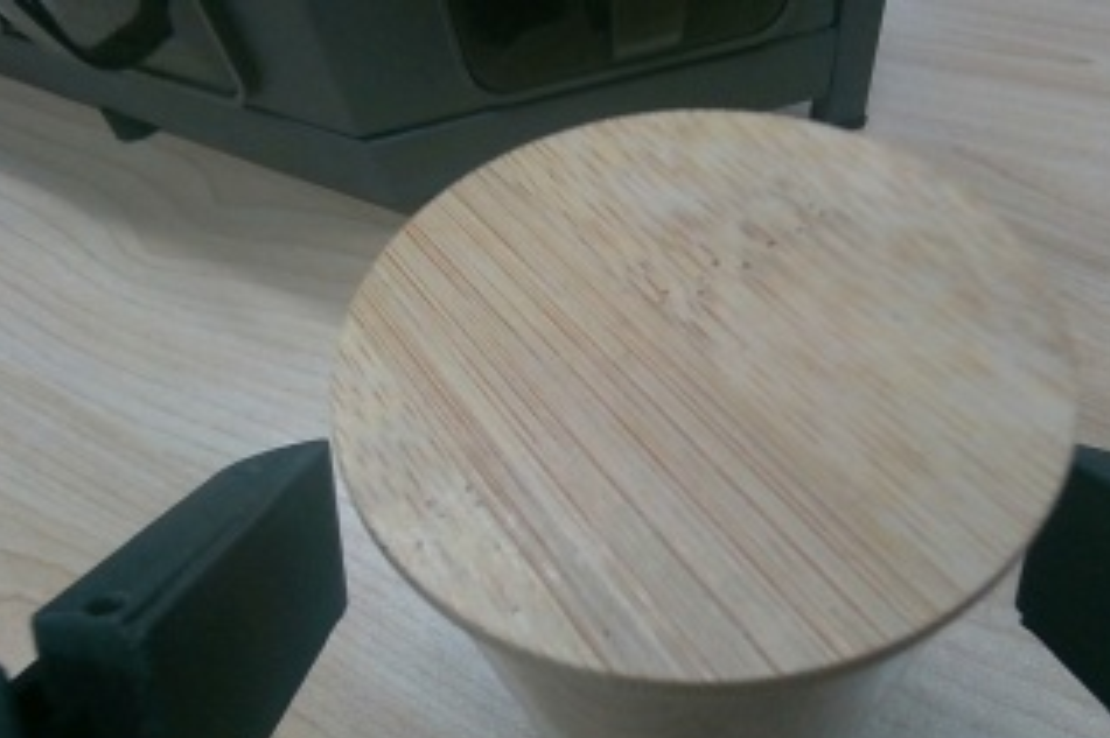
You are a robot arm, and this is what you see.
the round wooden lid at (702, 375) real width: 6.4 cm
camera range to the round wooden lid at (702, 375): 6.8 cm
